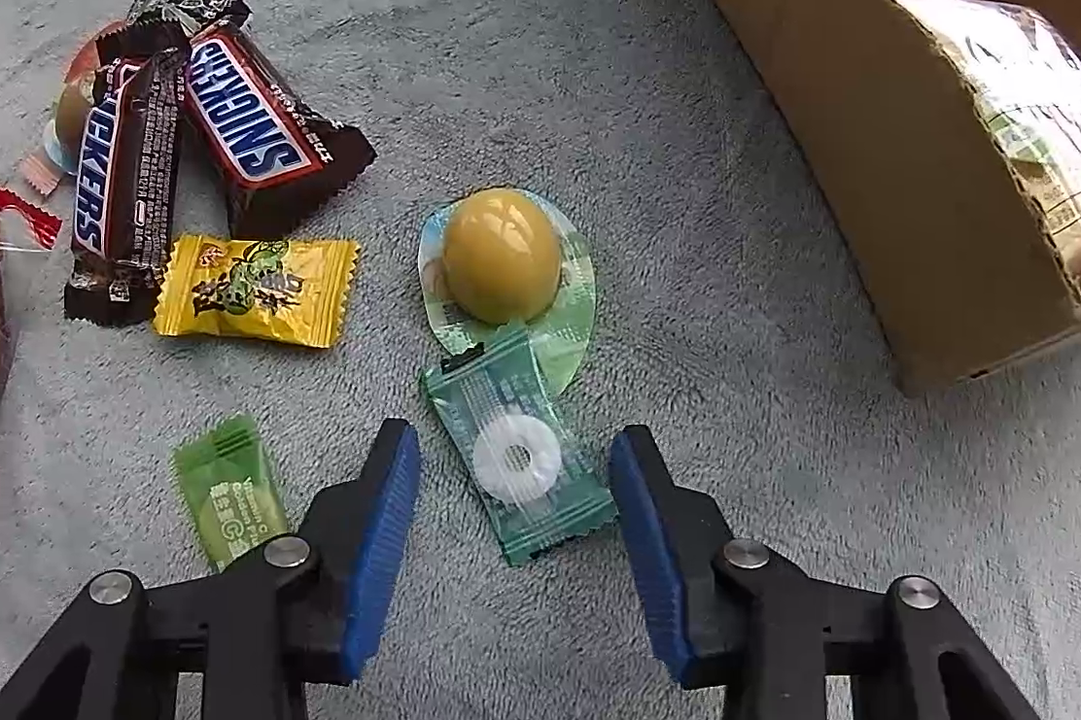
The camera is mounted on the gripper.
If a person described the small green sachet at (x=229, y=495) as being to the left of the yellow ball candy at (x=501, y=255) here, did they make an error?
no
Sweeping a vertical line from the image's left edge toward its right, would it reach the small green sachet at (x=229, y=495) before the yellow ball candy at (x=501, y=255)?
yes
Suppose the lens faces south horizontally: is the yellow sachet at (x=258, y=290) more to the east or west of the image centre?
east
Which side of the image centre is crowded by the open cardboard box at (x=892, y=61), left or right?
right
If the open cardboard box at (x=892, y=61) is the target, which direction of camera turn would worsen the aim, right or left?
left
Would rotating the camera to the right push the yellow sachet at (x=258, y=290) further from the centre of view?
yes
